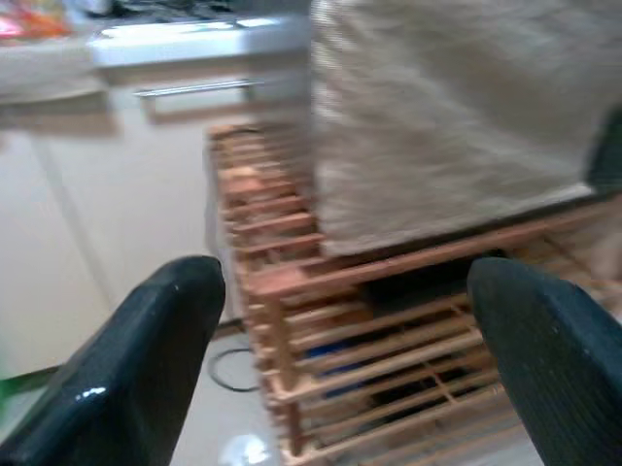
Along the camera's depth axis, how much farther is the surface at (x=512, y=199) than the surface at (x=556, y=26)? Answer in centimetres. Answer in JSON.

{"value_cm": 10.3}

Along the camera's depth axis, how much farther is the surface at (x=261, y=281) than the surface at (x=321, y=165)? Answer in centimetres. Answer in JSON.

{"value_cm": 5.4}

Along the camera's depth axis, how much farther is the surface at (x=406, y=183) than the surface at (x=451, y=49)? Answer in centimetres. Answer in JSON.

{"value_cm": 6.1}

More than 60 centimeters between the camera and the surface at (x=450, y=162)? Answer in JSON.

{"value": false}

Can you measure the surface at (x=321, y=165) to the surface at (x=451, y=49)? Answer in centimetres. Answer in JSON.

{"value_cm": 13.8}

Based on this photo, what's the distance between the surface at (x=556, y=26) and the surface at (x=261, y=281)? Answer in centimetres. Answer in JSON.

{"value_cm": 34.2}

